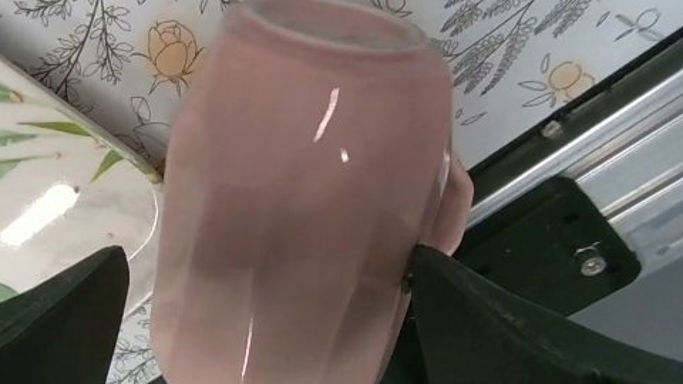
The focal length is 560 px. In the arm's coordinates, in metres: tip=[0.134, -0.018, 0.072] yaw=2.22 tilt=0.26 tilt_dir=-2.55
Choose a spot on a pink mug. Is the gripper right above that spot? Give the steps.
Pink mug: pixel (310, 171)
Spot straight below the gripper: (267, 260)
Offset right in the picture ≈ 0.010 m
Offset up in the picture ≈ 0.030 m
Picture right, in the arm's axes = (cos(yaw), sin(yaw)) = (cos(2.22), sin(2.22)) = (-0.605, 0.797)
Picture up, in the arm's axes = (-sin(yaw), cos(yaw)) = (-0.797, -0.605)
Move = offset right * picture right + offset up * picture up = 0.010 * (-0.605, 0.797) + 0.030 * (-0.797, -0.605) = (-0.030, -0.010) m
Goal = tip + move = (0.134, -0.018) + (-0.030, -0.010) = (0.104, -0.028) m
Length of the move = sqrt((-0.030)^2 + (-0.010)^2) = 0.032 m
Lined up (within 0.02 m)? 0.032 >= 0.02, so no
